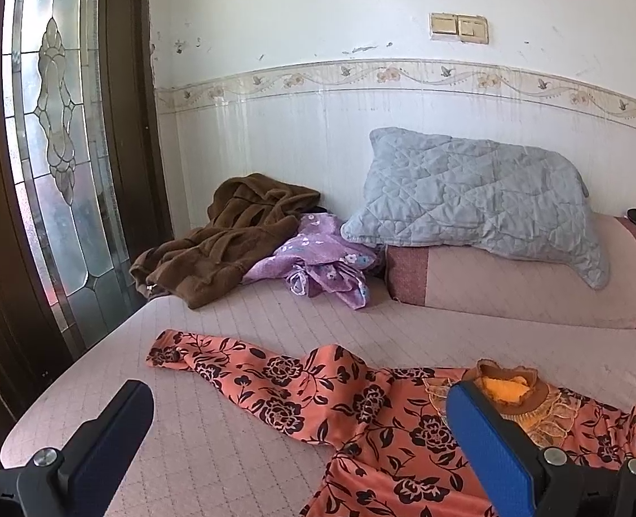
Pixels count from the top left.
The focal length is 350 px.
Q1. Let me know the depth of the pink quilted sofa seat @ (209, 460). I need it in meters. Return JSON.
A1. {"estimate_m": 0.353}

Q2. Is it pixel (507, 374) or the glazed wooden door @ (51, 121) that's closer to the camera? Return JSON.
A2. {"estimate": "pixel (507, 374)"}

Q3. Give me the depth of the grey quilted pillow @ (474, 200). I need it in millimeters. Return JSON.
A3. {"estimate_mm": 641}

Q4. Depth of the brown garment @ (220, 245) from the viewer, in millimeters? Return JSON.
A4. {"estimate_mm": 777}

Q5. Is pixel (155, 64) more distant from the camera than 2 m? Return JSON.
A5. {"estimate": false}

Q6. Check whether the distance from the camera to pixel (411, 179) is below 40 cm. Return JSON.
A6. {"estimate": false}

